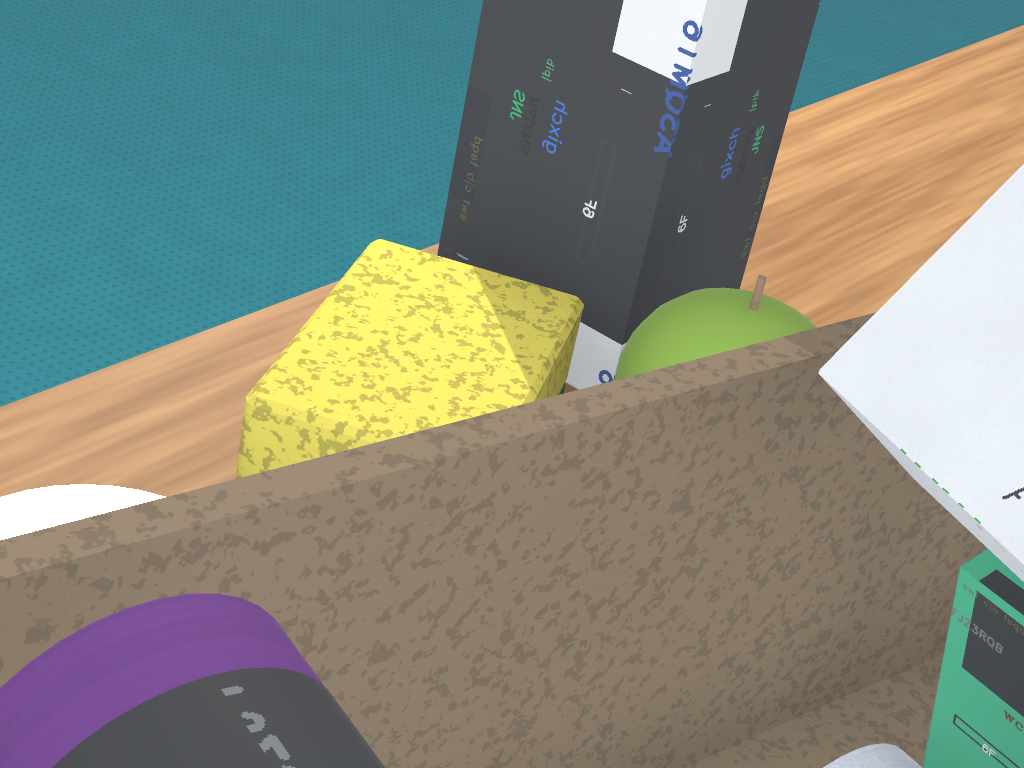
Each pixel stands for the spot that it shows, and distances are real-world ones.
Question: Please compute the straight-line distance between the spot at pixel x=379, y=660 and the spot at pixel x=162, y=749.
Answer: Around 12.3 centimeters

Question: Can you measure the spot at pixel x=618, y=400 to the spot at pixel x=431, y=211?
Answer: Around 213.1 centimeters

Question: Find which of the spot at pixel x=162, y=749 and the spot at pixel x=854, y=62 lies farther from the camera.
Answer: The spot at pixel x=854, y=62

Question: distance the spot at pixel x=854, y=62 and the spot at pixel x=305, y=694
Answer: Around 314.4 centimeters

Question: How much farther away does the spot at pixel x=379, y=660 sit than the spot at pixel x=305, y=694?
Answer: Around 10.5 centimeters

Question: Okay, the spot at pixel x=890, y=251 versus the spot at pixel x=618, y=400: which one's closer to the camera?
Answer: The spot at pixel x=618, y=400

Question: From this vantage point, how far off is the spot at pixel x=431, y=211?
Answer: Around 247.2 centimeters

